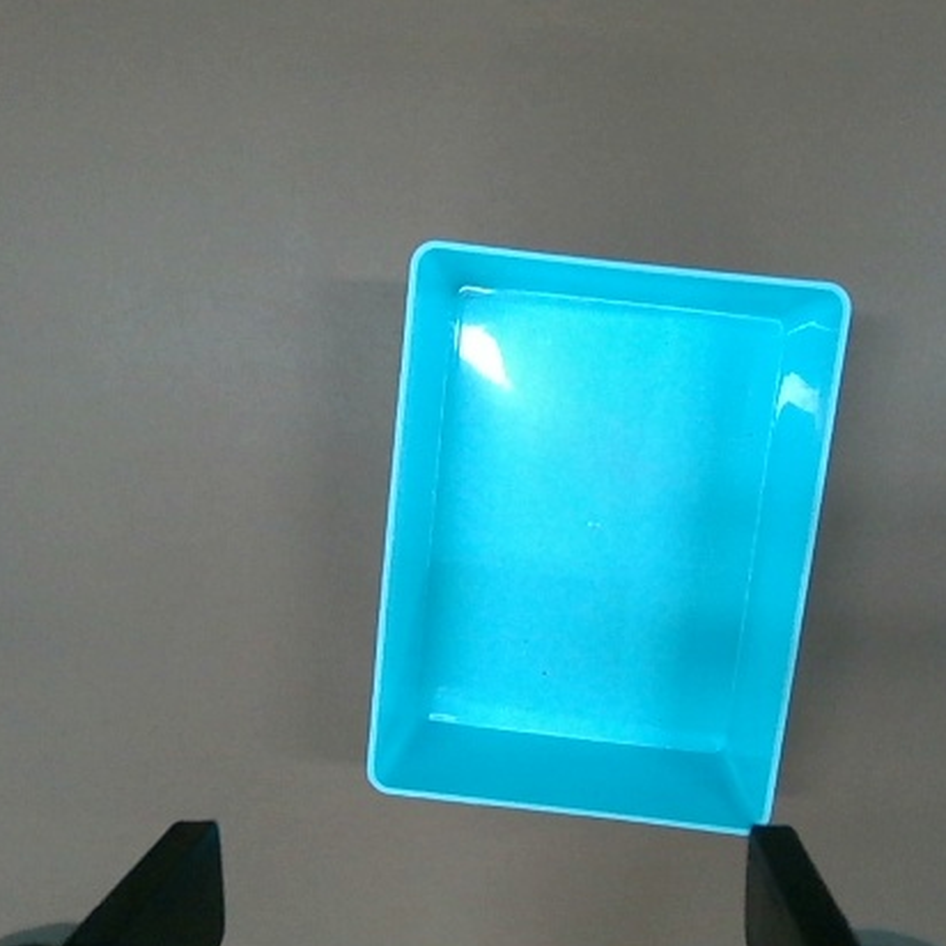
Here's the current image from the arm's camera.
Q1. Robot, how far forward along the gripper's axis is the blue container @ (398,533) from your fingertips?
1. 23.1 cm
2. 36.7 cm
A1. 2. 36.7 cm

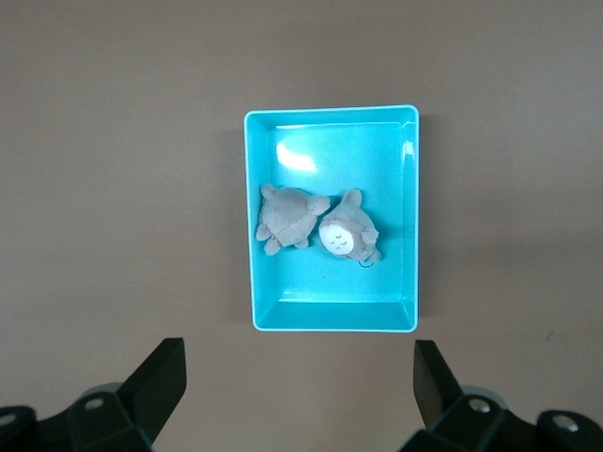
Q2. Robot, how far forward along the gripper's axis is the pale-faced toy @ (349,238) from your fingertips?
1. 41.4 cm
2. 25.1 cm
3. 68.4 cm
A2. 1. 41.4 cm

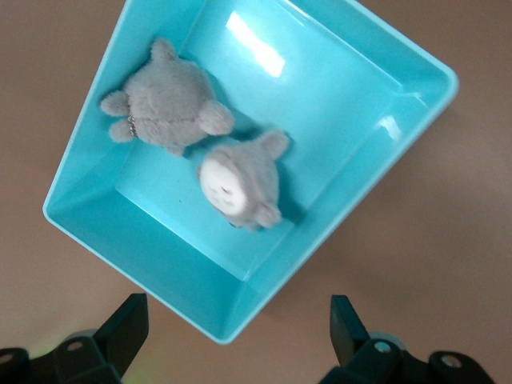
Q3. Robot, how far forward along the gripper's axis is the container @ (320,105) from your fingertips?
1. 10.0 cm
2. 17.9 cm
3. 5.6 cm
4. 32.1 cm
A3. 2. 17.9 cm

